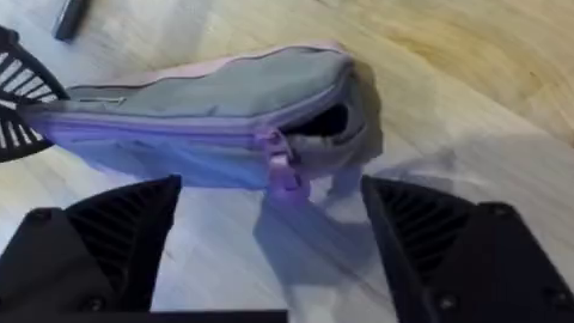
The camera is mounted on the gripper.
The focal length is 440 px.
[INFO] depth to the spot at pixel (x=367, y=30): 10.8 inches
[INFO] the spot at pixel (x=299, y=66) camera range: 9.2 inches
[INFO] closer: the spot at pixel (x=337, y=262) or the spot at pixel (x=565, y=187): the spot at pixel (x=565, y=187)
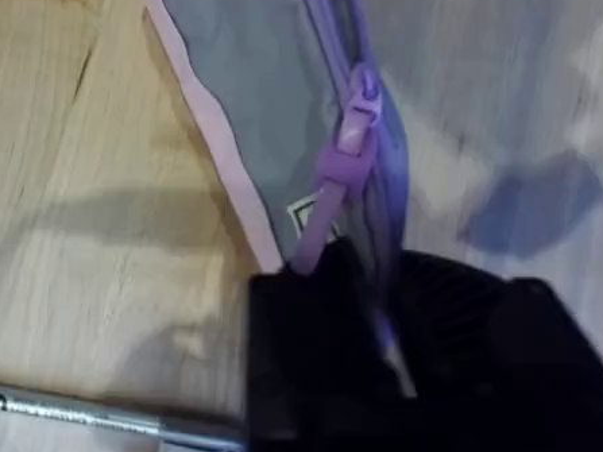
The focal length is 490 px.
[INFO] depth to the spot at pixel (x=47, y=167): 9.7 inches
[INFO] the spot at pixel (x=325, y=154) camera range: 7.1 inches
[INFO] closer: the spot at pixel (x=511, y=254) or the spot at pixel (x=347, y=211): the spot at pixel (x=347, y=211)
